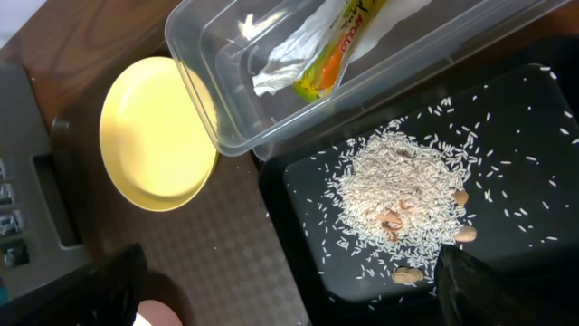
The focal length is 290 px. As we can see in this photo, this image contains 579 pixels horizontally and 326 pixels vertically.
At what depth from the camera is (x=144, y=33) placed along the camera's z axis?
0.375 metres

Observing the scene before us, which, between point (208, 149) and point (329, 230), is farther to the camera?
point (208, 149)

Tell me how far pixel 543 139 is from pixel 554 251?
0.295 feet

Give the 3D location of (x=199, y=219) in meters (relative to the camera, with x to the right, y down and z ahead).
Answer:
(-0.107, 0.070, 0.357)

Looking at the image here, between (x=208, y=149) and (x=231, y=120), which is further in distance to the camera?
(x=208, y=149)

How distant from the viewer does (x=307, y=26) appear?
28.1 cm

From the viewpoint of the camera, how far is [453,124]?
0.254 m

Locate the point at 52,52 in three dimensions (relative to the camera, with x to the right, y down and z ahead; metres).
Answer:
(-0.358, -0.168, 0.444)

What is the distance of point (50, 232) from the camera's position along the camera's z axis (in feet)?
1.332

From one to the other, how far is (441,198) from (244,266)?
8.65 inches

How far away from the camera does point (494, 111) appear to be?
9.54 inches

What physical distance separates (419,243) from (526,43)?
0.187 meters

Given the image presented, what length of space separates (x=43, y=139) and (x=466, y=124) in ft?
1.863

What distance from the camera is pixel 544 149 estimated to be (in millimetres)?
232

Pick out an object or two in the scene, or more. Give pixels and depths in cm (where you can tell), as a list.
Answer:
- clear tub [226,114]
- black tray [543,263]: 23.6 cm
- napkin [275,73]: 27.1 cm

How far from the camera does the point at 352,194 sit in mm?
288

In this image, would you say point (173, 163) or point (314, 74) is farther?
point (173, 163)

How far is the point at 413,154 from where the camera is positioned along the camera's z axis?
26.6cm
